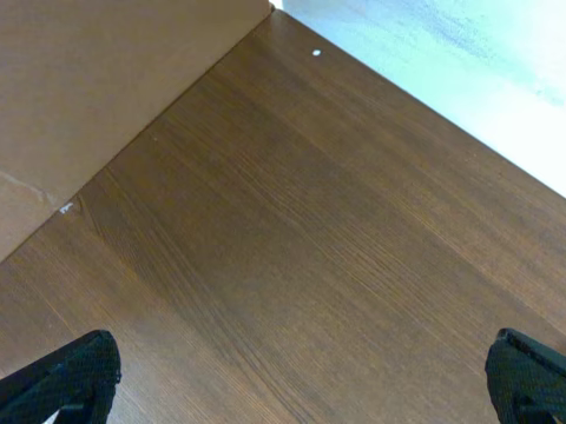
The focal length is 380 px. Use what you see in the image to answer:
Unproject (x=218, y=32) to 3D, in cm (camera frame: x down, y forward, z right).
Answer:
(-25.3, 54.6, -9.0)

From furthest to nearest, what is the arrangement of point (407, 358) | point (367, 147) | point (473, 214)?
1. point (367, 147)
2. point (473, 214)
3. point (407, 358)

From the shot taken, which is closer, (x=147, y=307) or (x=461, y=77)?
(x=461, y=77)

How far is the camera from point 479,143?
496 mm

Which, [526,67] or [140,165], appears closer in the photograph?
[526,67]

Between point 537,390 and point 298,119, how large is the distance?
1.613 feet

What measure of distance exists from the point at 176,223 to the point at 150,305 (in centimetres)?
10.6

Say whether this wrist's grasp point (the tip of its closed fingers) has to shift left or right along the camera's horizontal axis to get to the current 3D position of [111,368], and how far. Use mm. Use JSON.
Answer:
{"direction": "left", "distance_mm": 48}

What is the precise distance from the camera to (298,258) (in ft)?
1.551

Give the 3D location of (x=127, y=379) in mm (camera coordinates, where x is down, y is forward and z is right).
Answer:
(193, 450, -177)

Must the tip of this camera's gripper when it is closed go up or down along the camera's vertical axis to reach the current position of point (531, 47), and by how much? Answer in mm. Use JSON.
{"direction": "up", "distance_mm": 192}

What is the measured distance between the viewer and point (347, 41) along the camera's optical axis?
0.547 metres

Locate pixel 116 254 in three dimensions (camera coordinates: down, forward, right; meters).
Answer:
(0.055, 0.500, -0.210)

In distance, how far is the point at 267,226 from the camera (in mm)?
490

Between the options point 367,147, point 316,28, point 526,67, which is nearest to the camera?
point 526,67

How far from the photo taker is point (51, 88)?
1.366 feet

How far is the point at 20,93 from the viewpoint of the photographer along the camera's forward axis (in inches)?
15.61

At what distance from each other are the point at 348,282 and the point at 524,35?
314mm

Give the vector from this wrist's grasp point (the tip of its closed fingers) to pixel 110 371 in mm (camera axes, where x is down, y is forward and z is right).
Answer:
(5, 0, -48)

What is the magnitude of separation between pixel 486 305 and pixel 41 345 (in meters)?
0.529

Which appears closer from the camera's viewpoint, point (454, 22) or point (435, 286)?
point (454, 22)

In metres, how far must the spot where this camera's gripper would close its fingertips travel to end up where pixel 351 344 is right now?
0.367

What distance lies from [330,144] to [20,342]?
0.455 metres

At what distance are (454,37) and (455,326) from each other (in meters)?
0.326

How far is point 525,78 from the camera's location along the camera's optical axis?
378mm

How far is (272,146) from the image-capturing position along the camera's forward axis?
1.723 feet

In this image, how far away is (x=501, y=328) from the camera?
0.423 m
